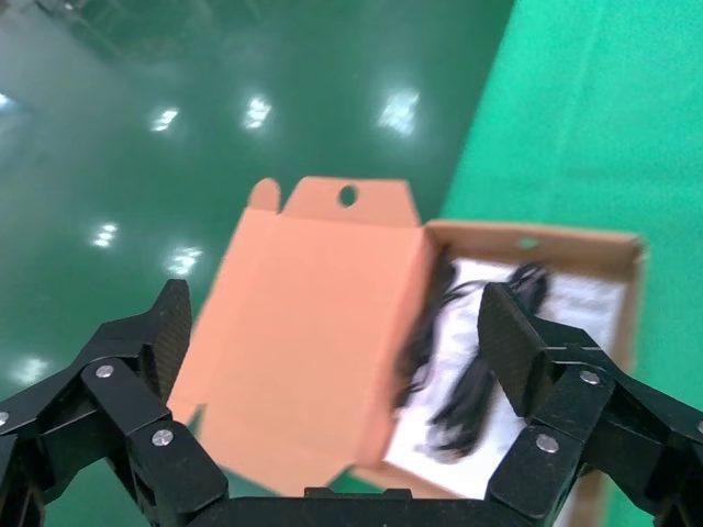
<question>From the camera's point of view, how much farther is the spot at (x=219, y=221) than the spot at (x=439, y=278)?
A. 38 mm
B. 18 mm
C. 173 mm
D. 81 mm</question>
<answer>C</answer>
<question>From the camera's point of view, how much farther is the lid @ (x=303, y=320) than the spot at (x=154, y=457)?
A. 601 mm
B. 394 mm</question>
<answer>B</answer>
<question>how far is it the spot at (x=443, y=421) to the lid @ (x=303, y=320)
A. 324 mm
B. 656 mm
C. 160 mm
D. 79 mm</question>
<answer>C</answer>
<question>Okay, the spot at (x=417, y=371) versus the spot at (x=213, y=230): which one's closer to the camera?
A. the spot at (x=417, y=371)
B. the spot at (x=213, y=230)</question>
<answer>A</answer>
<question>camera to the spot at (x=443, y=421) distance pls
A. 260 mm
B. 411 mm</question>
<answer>B</answer>
